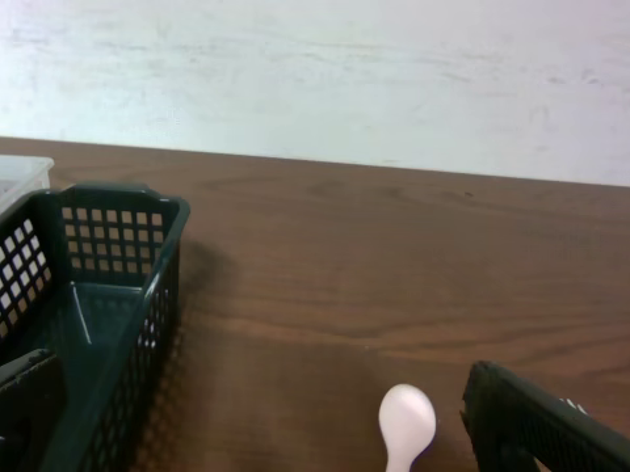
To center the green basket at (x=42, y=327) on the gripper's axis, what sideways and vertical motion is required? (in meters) left by 0.165 m; down by 0.124 m
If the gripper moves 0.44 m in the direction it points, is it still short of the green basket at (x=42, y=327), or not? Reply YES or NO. NO
